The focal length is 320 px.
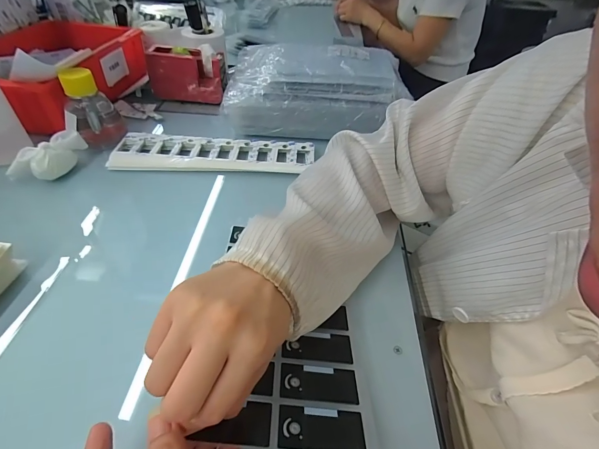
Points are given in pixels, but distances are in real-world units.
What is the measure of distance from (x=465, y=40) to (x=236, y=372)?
1.20 m

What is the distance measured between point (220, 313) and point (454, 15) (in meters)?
1.07

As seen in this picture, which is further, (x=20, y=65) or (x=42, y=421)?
(x=42, y=421)

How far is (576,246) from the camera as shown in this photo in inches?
7.99

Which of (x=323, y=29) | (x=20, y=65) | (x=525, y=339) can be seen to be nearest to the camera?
(x=525, y=339)

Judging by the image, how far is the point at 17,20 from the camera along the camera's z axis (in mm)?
606

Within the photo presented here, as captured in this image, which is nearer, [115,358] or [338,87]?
[338,87]

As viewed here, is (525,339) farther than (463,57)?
No

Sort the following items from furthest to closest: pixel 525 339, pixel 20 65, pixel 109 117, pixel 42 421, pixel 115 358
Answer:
pixel 115 358, pixel 42 421, pixel 109 117, pixel 20 65, pixel 525 339

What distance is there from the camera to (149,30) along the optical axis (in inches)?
25.93

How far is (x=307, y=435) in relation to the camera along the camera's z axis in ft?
0.71

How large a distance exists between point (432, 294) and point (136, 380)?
3.075 feet

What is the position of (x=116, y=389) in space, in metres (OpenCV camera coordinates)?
(-0.619, 0.559, 1.099)

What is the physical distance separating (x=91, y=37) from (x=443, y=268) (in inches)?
30.36

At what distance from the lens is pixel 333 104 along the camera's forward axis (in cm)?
49.0

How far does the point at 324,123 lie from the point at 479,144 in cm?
26.4

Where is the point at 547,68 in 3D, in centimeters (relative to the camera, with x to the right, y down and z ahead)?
(18.3, -11.6, 24.0)

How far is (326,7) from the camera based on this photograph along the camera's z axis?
48.43 inches

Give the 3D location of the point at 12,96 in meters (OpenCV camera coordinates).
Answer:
(-0.395, -0.175, 0.447)

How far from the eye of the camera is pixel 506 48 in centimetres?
198.8

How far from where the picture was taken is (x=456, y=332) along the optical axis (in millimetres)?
377

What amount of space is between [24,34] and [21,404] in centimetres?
95.1

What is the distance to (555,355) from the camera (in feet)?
0.77
